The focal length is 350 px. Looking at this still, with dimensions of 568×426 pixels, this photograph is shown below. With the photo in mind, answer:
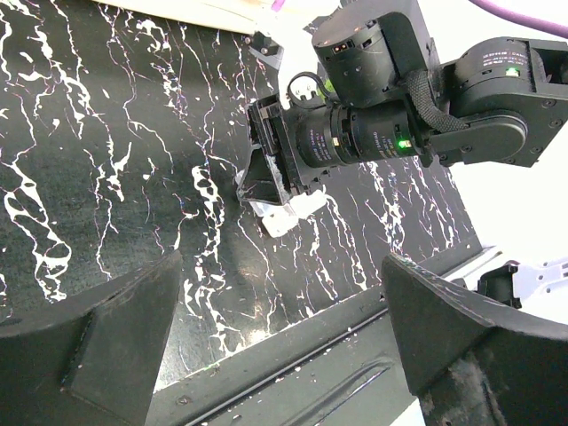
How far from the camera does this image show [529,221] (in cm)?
70.7

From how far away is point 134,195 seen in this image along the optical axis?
33.4cm

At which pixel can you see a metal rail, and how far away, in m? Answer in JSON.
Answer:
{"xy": [293, 355], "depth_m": 0.385}

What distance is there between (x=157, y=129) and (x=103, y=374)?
0.327 metres

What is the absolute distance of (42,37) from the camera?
329 mm

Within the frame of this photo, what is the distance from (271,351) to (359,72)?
287 mm

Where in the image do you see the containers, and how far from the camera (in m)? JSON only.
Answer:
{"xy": [286, 215], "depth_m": 0.403}

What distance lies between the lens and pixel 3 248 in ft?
0.866

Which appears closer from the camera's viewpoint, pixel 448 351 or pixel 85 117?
pixel 448 351

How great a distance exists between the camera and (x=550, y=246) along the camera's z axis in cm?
68.9

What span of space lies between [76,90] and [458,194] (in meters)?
0.691

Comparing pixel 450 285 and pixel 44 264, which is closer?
pixel 450 285

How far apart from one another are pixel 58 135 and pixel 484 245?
800 mm

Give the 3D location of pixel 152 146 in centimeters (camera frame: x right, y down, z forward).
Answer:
(-13.9, -7.3, 36.1)

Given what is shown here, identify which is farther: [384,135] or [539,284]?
[539,284]

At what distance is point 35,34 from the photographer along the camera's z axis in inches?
12.87

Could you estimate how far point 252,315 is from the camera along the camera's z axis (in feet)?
1.210

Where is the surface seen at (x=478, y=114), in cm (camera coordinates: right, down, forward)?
(12.8, -6.7, 22.6)

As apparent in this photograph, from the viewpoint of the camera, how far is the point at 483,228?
0.767 meters
